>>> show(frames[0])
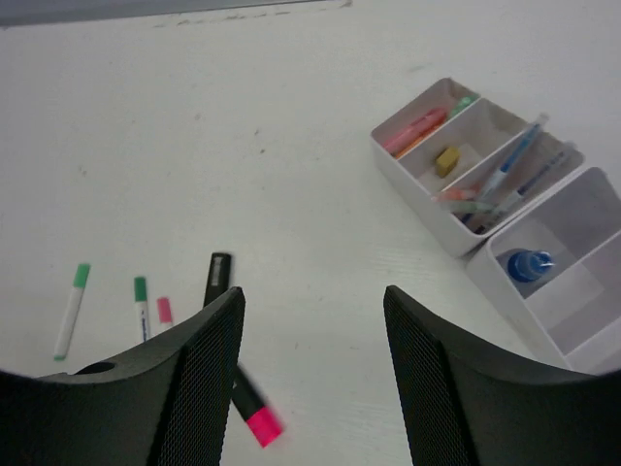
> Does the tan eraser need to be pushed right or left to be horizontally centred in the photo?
left
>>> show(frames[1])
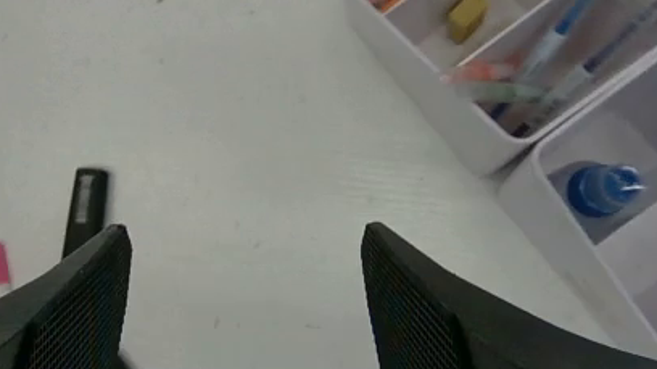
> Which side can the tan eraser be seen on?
right
